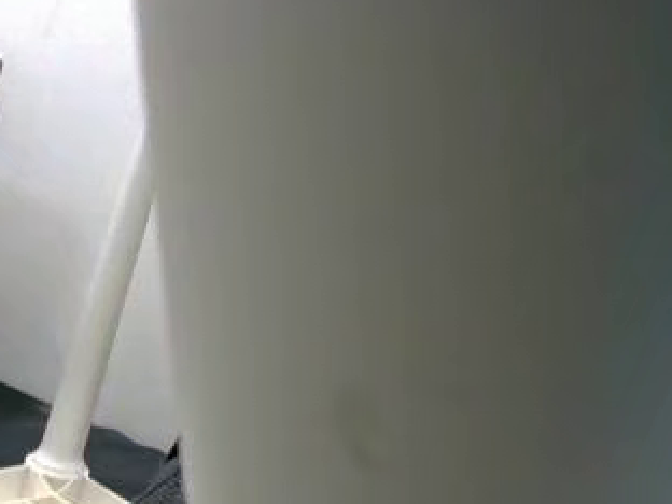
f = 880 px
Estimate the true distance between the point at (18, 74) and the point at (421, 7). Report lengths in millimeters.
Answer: Roughly 999mm
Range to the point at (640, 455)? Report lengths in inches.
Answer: Roughly 1.9in
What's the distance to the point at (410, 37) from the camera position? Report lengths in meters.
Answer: Roughly 0.043m
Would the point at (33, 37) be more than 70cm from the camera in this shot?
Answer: Yes
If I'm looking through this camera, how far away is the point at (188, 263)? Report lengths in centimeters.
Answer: Roughly 5.4cm
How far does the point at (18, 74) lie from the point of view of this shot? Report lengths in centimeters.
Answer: Roughly 96.1cm
